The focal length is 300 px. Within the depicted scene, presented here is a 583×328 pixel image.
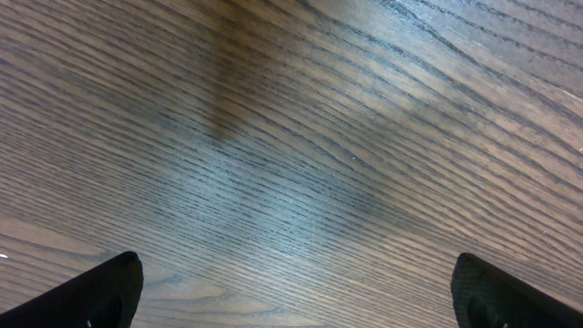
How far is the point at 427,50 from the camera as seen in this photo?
4.17 inches

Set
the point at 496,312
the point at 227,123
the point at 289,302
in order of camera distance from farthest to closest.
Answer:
the point at 289,302 → the point at 227,123 → the point at 496,312

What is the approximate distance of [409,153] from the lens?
0.12 meters

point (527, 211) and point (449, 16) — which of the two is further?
point (527, 211)

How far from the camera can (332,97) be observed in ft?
0.38

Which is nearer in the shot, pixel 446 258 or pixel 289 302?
pixel 446 258

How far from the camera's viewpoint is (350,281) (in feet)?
0.53

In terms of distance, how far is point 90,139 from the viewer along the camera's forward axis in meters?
0.13

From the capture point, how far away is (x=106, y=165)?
134mm

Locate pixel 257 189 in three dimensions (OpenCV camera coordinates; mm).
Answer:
(-16, 12, 136)

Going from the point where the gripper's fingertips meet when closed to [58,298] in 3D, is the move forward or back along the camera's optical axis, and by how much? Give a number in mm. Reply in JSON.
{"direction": "back", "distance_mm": 31}

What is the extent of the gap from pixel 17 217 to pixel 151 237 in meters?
0.07

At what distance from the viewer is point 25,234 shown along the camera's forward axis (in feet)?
0.51

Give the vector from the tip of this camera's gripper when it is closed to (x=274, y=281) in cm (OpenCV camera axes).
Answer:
(-0.9, 3.1, 6.9)

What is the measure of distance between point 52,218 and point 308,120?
0.14 meters

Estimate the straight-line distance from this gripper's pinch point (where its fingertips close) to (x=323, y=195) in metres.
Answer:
0.05

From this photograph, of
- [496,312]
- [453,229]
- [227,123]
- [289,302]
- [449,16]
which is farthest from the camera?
[289,302]

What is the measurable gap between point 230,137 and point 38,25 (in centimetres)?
8.0

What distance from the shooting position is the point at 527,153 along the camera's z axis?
0.12 m

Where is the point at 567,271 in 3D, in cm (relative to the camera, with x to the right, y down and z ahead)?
(14.2, 5.5, 15.2)

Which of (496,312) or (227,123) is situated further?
(227,123)

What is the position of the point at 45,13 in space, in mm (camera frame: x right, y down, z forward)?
(-89, -54, 105)

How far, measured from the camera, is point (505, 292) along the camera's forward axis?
0.07 m

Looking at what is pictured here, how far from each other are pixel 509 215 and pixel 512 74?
0.07 metres

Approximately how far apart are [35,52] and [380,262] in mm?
177

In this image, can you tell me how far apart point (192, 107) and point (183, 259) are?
0.282 ft

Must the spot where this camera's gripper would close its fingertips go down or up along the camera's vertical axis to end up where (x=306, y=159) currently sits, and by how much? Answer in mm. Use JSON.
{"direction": "up", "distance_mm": 36}
